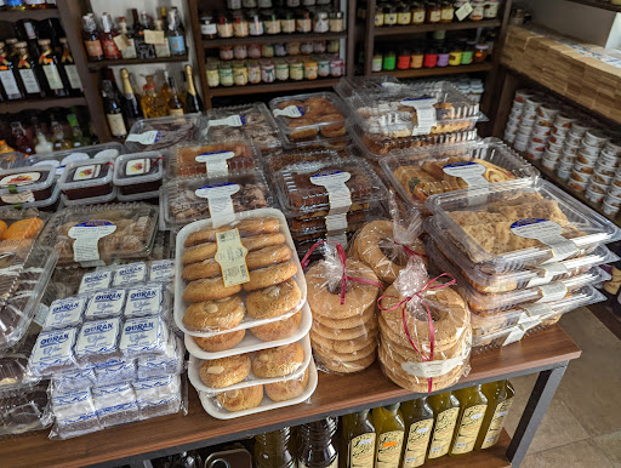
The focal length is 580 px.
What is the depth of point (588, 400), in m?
1.62
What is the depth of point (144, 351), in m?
0.83
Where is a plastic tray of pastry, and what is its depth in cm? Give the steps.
Location: (453, 169)
Edges: (387, 176), (534, 167)
Size in pixels = sqrt((534 - 387)**2 + (176 - 167)**2) = 147 px
Real size ~ 30.0 cm
Distance = focal length * real size / size in pixels = 580 * 30.0 / 147 = 118.4 cm
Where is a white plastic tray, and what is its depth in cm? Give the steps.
Location: (248, 319)
Edges: (175, 302), (292, 240)
Size in pixels = sqrt((292 - 175)**2 + (302 - 240)**2) = 132 px
Real size ~ 19.8 cm
Distance = focal length * real size / size in pixels = 580 * 19.8 / 132 = 87.0 cm
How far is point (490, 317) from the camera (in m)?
0.95
